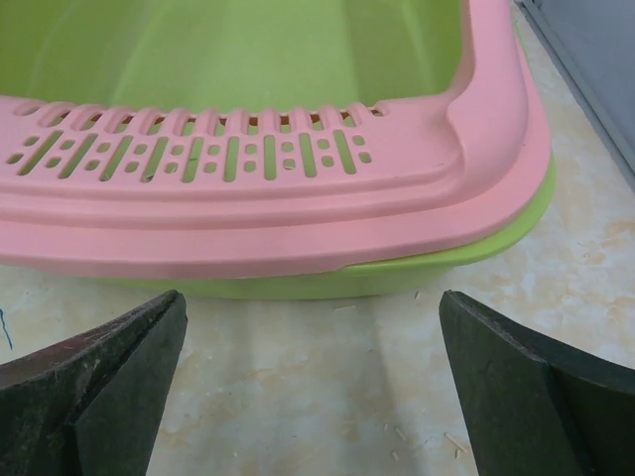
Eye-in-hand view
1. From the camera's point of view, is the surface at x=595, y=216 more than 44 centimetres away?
no
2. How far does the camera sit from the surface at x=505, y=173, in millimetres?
The depth is 151 millimetres.
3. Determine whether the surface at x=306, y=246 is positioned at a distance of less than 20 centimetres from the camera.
yes
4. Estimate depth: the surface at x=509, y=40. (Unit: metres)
It's roughly 0.168 metres from the lens.
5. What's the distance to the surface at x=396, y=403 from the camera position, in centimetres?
The camera is 20.1 centimetres from the surface at x=396, y=403.
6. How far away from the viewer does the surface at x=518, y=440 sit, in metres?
I'd say 0.092 metres.
